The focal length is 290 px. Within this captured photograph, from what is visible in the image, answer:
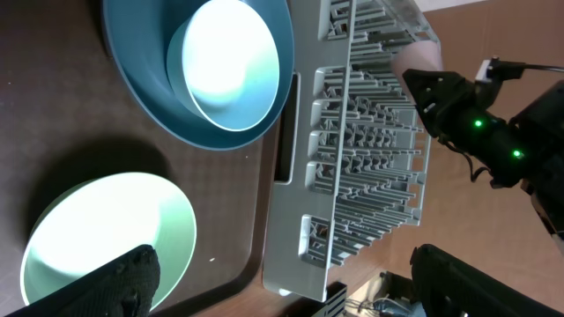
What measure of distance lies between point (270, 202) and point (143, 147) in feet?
0.63

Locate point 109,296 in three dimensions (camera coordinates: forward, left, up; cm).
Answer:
(7.0, 4.3, -3.4)

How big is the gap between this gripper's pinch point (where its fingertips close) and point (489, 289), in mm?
57

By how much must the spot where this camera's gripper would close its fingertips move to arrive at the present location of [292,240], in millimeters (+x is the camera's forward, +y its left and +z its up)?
(291, -12, -76)

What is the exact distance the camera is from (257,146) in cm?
37.2

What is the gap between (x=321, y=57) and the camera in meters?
0.35

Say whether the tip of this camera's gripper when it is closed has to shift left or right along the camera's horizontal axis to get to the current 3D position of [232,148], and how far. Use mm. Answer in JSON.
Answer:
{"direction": "left", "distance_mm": 49}

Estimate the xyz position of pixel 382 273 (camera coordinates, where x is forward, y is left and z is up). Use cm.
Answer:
(86.9, -29.9, -34.9)

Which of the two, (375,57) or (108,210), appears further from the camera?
(375,57)

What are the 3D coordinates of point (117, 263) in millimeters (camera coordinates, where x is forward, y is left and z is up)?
(76, 44, -28)

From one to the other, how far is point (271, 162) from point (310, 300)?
0.31m

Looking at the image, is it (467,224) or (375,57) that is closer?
(375,57)

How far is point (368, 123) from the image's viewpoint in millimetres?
587

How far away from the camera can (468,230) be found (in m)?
0.78

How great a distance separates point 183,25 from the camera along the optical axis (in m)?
0.24

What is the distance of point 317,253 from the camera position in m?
0.37

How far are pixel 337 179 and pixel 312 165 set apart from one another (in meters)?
0.04

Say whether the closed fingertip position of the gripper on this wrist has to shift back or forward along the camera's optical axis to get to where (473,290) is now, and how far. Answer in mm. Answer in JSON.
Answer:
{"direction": "back", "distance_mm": 28}

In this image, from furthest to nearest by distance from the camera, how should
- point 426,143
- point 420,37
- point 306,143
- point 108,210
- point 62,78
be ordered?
1. point 426,143
2. point 420,37
3. point 306,143
4. point 108,210
5. point 62,78

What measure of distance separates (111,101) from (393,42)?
50.7 centimetres

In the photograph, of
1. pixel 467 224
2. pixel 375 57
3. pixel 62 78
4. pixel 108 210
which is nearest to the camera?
pixel 62 78

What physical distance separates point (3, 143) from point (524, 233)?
970 mm

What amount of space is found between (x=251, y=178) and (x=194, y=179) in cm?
8.6

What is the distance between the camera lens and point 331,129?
1.159ft

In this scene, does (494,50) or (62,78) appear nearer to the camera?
(62,78)

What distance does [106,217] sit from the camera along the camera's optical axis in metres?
0.23

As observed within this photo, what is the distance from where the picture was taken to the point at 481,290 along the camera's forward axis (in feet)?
0.21
